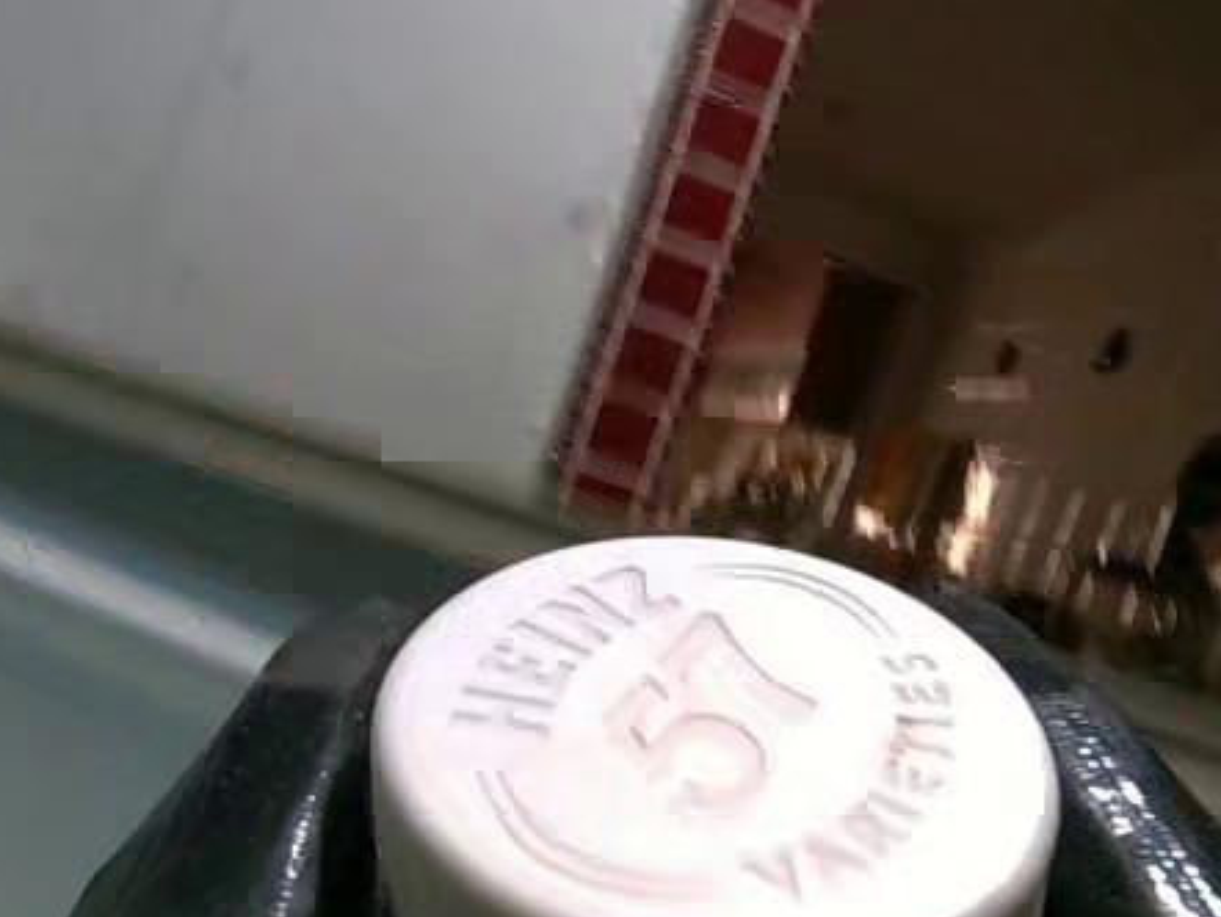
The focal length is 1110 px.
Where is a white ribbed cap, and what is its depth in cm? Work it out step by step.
Location: (714, 807)
Edges: (385, 870), (1042, 870)
Size in the image = 1042 - 385 = 657 px
True size ~ 3.5 cm
Depth = focal length * true size / size in the image = 1110 * 3.5 / 657 = 5.9 cm
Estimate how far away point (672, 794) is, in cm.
6.0
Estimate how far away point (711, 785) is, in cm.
6.1
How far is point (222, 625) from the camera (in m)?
0.217
